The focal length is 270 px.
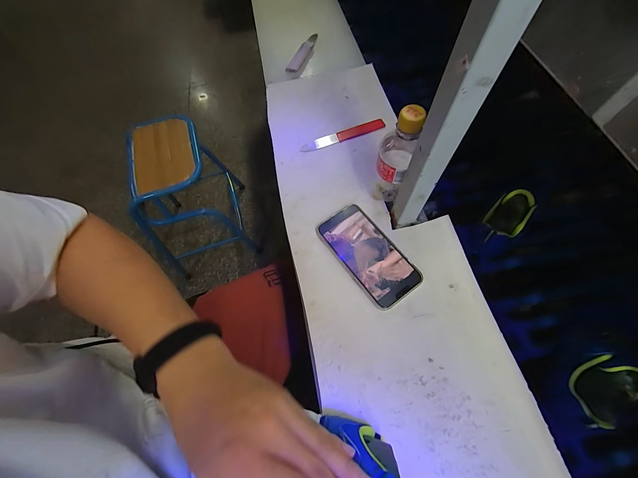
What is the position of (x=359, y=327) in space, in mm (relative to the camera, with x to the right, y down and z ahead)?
(56, 121, 374)

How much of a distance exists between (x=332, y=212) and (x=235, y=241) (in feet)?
2.897

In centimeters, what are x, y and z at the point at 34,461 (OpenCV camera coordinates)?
(-19.9, 15.6, 19.1)

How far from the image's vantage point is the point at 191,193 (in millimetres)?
1347

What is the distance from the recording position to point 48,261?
0.788 feet

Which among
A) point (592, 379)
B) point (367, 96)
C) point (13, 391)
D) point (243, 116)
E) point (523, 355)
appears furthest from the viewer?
point (243, 116)

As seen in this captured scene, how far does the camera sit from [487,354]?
35.0 centimetres

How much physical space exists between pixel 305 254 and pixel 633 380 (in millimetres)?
429

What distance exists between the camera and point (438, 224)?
0.420 metres

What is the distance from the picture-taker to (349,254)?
406 mm

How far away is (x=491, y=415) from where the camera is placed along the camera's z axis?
32.5cm

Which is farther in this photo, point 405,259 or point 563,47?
point 405,259

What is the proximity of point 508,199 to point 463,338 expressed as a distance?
245 millimetres

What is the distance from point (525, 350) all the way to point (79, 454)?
54.6cm

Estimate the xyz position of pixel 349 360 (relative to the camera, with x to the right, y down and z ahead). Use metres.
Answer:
(0.040, 0.158, 0.354)

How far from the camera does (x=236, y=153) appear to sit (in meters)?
1.427

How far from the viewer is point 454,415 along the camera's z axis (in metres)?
0.325

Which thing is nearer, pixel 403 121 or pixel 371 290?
pixel 403 121

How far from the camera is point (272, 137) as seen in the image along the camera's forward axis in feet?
1.706

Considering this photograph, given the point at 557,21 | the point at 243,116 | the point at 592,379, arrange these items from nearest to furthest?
the point at 557,21, the point at 592,379, the point at 243,116

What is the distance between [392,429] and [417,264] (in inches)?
8.31

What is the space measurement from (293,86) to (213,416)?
23.85 inches

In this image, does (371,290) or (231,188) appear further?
(231,188)
